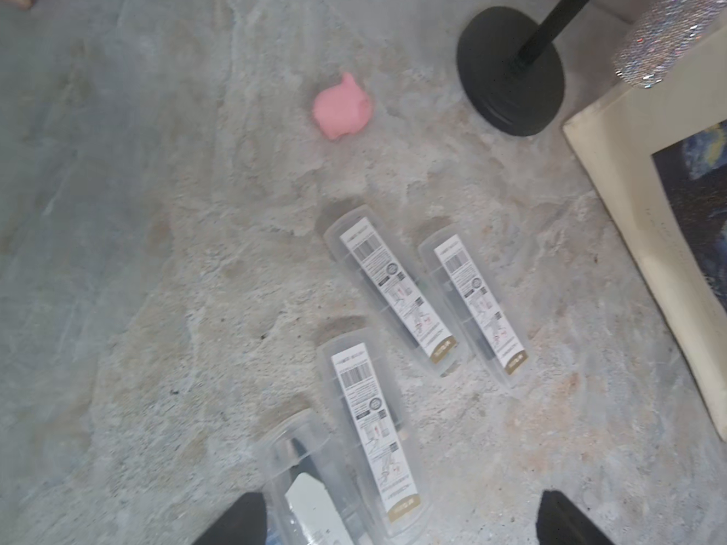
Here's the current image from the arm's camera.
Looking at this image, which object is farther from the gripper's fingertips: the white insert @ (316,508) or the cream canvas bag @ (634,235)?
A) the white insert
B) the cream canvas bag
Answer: B
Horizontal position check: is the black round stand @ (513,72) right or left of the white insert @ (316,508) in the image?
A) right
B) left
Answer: A
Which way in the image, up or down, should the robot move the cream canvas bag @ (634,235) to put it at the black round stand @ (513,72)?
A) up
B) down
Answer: A
